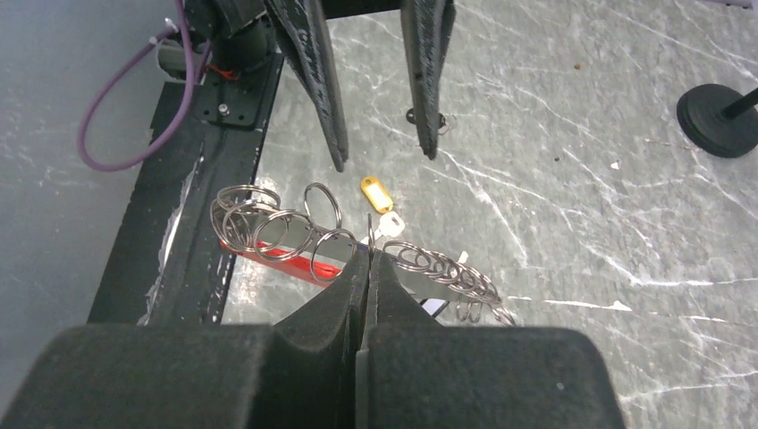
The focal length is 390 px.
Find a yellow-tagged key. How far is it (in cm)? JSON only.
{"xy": [372, 188], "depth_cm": 43.9}
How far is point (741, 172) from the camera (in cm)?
50.5
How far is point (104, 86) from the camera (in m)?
0.446
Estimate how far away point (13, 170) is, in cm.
40.5
